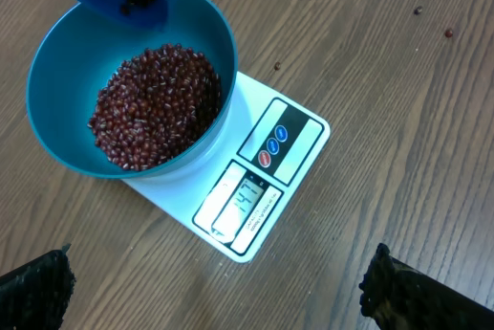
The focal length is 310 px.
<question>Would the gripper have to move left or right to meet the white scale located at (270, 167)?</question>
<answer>Right.</answer>
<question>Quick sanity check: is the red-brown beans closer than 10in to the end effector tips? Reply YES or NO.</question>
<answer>YES.</answer>
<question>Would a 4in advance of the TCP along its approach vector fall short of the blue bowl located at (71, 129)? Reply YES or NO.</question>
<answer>YES.</answer>
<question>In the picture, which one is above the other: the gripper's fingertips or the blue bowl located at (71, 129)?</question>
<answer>The blue bowl located at (71, 129).</answer>
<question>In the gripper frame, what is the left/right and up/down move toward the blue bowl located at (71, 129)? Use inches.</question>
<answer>Left by 5.2in, down by 0.9in.</answer>
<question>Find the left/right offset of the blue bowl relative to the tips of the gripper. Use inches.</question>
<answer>Left by 5.2in.</answer>
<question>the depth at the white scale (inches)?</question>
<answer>11.0in.</answer>
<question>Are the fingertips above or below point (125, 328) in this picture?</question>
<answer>Above.</answer>
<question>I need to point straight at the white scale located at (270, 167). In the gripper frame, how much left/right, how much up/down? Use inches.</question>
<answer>Right by 1.7in, down by 2.3in.</answer>
